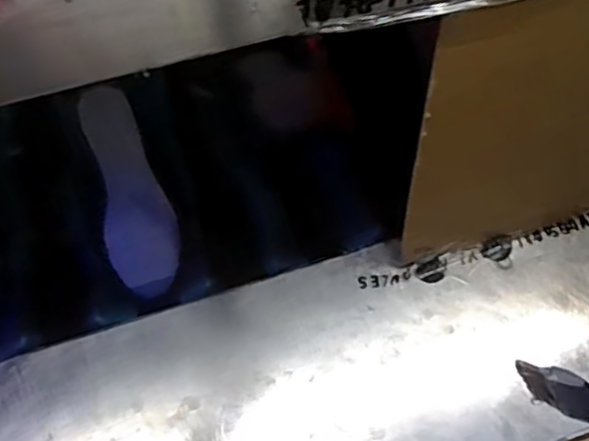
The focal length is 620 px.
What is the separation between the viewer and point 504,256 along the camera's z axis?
0.628 m

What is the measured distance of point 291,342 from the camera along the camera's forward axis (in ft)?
1.969

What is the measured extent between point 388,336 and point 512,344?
11.9 centimetres

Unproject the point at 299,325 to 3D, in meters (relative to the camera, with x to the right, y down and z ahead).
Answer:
(0.007, 0.103, 0.608)

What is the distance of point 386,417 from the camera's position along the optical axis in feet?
1.834

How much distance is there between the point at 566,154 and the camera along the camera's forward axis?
64.3 cm

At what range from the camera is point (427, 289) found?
0.612 m

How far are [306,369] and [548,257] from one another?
0.274m

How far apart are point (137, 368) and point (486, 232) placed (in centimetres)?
41.5

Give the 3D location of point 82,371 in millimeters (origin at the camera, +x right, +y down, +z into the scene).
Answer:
(-196, 143, 596)

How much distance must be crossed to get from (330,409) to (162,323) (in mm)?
184

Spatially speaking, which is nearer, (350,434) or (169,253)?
(350,434)

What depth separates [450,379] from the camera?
1.876 ft

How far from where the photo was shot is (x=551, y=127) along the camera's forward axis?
0.638 metres

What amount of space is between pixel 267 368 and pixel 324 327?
0.067m

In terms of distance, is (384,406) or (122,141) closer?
(384,406)

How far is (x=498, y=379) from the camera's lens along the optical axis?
1.856ft

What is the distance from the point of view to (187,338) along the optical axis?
0.612 m

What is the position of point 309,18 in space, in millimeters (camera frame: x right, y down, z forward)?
(9, -110, 342)

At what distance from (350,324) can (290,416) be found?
103mm
